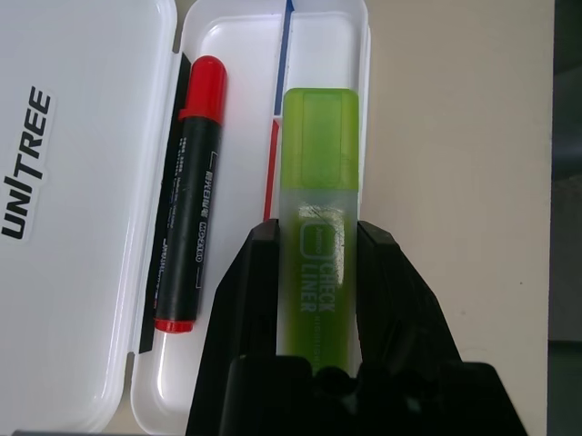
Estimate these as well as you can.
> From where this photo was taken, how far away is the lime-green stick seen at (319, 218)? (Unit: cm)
10.4 centimeters.
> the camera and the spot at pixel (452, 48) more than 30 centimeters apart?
No.
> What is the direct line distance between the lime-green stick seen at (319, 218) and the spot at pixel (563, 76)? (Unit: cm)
34.0 centimeters.
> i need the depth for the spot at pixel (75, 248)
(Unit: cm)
13.6 centimeters.
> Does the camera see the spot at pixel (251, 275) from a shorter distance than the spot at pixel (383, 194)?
Yes.
